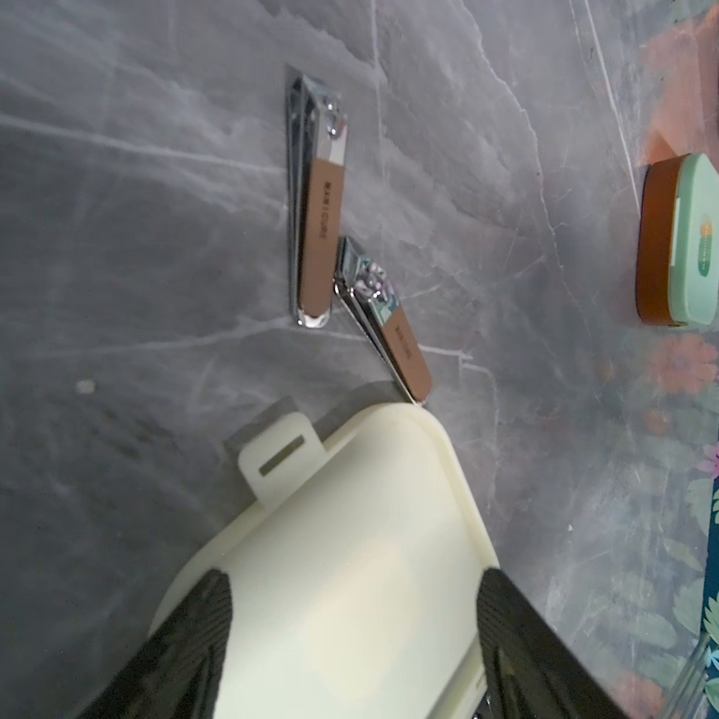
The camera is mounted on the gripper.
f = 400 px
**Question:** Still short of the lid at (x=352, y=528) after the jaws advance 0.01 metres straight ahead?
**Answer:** Yes.

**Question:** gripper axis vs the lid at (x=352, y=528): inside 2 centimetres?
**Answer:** Yes.

